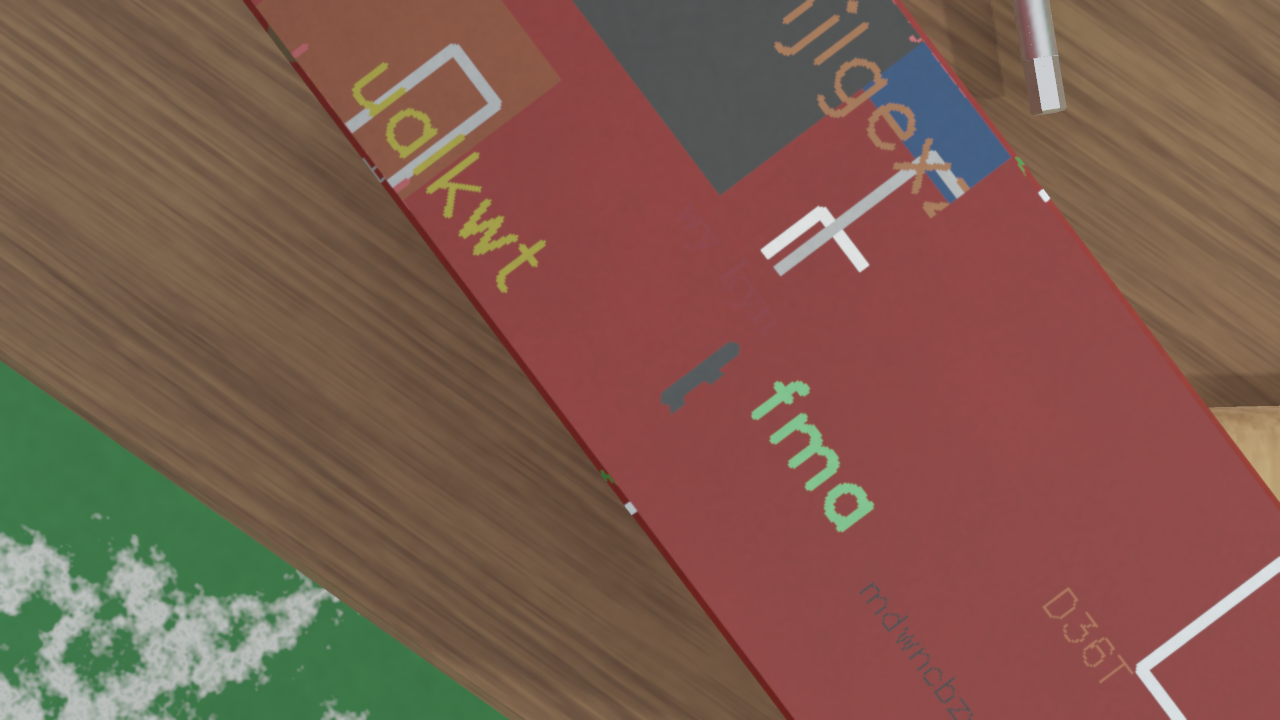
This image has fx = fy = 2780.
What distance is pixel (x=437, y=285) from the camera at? Looking through the camera, pixel (x=437, y=285) is about 51.9 cm away.
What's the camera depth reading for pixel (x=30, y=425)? Pixel (x=30, y=425) appears at a camera distance of 115.4 cm.
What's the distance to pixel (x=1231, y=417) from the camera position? The distance from the camera to pixel (x=1231, y=417) comes out to 50.0 cm.
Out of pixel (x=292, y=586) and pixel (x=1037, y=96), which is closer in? When pixel (x=292, y=586) and pixel (x=1037, y=96) are compared by distance to the camera, the closer is pixel (x=1037, y=96).
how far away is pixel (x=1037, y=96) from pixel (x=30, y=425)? From pixel (x=30, y=425) to pixel (x=1037, y=96) it is 73.0 cm.
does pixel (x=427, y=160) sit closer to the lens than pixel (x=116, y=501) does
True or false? True
